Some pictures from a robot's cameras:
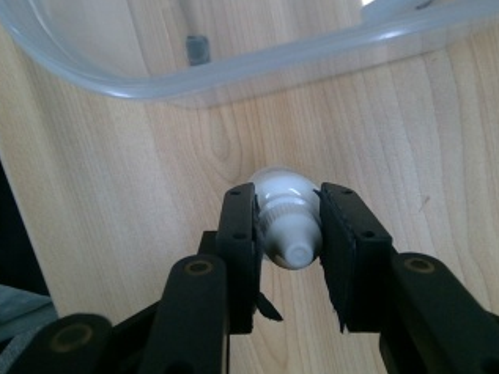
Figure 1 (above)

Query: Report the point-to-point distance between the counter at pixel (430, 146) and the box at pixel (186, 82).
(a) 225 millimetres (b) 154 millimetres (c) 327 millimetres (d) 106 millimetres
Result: b
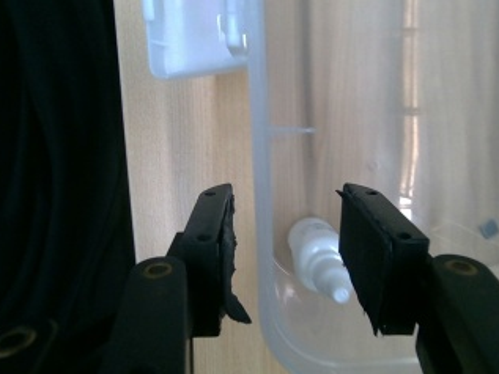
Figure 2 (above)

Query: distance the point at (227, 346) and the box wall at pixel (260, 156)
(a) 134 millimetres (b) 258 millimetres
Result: a
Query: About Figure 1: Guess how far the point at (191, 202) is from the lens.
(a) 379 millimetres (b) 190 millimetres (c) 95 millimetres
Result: b
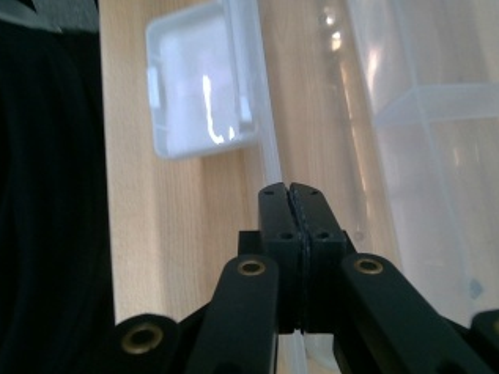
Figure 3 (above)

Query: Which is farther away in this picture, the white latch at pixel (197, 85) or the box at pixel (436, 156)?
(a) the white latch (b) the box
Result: b
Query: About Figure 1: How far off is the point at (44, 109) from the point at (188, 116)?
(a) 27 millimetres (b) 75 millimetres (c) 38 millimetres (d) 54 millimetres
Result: b
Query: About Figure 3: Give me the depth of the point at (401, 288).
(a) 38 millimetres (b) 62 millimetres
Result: b
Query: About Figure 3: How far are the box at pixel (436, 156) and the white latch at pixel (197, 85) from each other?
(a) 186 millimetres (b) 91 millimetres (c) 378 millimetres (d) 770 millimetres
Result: a
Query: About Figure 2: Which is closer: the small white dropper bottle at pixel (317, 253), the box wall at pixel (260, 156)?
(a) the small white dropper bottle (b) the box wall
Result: a
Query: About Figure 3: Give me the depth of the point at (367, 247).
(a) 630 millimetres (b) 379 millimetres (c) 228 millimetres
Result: c
